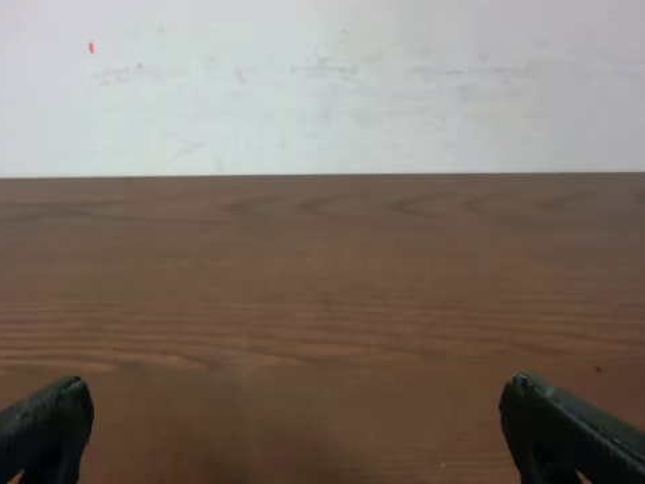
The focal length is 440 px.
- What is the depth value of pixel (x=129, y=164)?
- 56.6 centimeters.
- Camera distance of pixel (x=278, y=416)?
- 27.9 centimeters.
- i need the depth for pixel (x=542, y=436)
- 8.3 centimeters.
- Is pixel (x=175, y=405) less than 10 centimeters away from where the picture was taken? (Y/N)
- N.
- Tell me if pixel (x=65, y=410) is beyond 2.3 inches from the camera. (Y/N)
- Y.
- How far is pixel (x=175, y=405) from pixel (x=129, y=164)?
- 38.8 centimeters.
